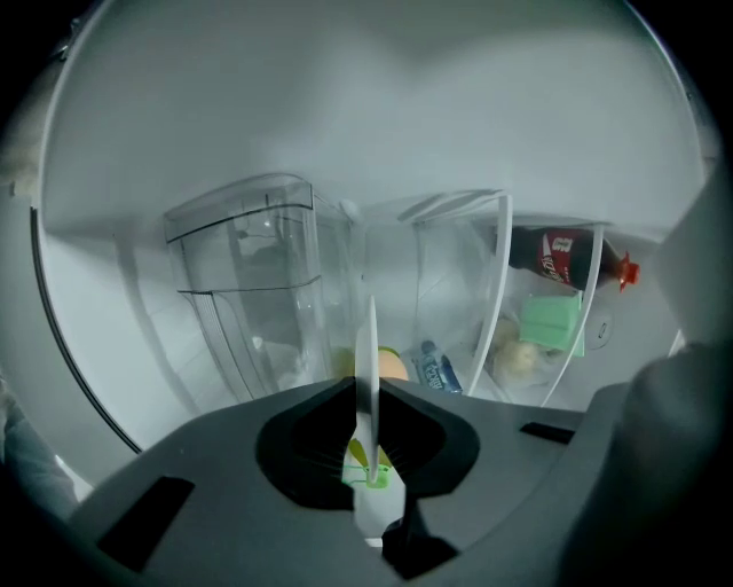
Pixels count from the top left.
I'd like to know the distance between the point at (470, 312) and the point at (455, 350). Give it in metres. 0.134 meters
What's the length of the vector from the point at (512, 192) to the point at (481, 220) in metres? 0.293 meters
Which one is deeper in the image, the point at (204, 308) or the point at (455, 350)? The point at (455, 350)
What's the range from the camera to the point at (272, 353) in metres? 0.129 meters
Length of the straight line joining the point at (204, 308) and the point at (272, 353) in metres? 0.070 meters
